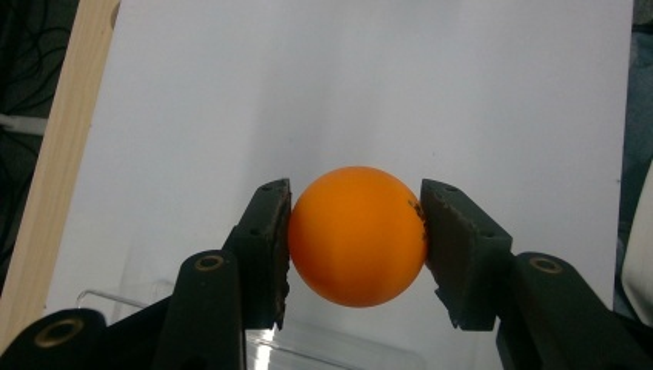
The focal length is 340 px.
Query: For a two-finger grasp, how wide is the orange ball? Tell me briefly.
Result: The orange ball is roughly 3.2 cm across.
